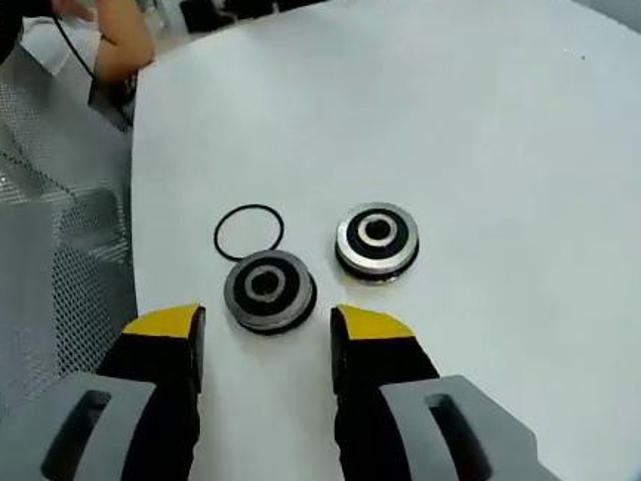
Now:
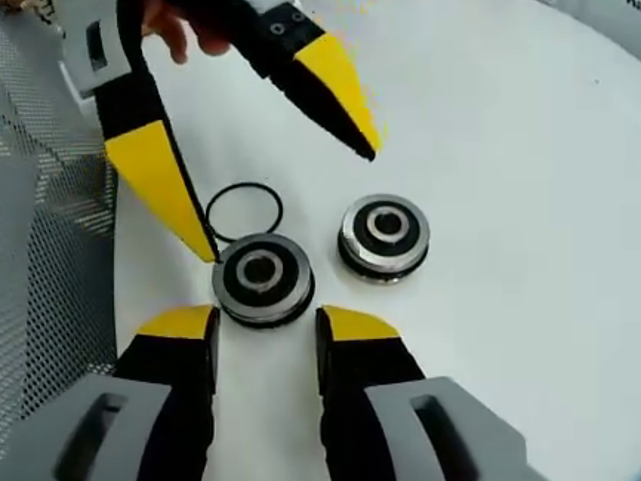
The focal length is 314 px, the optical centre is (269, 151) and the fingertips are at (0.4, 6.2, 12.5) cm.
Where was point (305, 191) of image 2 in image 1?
[302, 206]
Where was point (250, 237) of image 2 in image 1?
[255, 254]
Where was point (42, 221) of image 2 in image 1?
[62, 255]
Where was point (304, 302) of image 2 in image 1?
[307, 308]
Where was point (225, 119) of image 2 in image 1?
[226, 146]
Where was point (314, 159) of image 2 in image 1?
[308, 175]
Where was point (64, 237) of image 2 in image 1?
[86, 270]
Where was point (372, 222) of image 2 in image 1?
[363, 230]
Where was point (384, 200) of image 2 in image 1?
[373, 208]
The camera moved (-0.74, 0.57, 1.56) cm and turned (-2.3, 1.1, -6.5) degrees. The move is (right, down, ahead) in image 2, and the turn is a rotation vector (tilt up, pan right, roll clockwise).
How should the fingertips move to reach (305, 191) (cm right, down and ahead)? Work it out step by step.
Match in image 1: (302, 206)
Lens distortion: small
With the camera's turn undone = (302, 206) rotated by (2.3, -1.1, 6.5) degrees = (290, 196)
Parallax in x = 290 − 305 = -15 px
Pixels from centre = 290 − 269 = 21 px
Depth = (focal length × move right − pixels from centre × move ahead) / parallax = (314 × (-0.74) − 21 × 1.56) / (-15) = (-232.36 − 32.76) / (-15) = -265.12 / (-15) = 17.7 cm
Right of the camera = (x − centre x) × depth / focal length = (305 − 269) × 17.7 / 314 = 2.0 cm
Down from the camera = (y − centre y) × depth / focal length = (191 − 151) × 17.7 / 314 = 2.3 cm
From the fingertips = (right, down, depth) − fingertips = (2.0, 2.3, 17.7) − (0.4, 6.2, 12.5) = (1.6, -3.9, 5.2) cm
Between the fingers? no
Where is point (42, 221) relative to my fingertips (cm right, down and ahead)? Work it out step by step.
Match in image 1: (62, 255)
Lens distortion: too large to triangulate
Depth by eye ≈ 15.6 cm
Right of the camera ≈ -14.2 cm
Down from the camera ≈ 4.4 cm
From the fingertips = (right, down, depth) − fingertips = (-14.2, 4.4, 15.6) − (0.4, 6.2, 12.5) = (-14.6, -1.8, 3.1) cm
Between the fingers? no
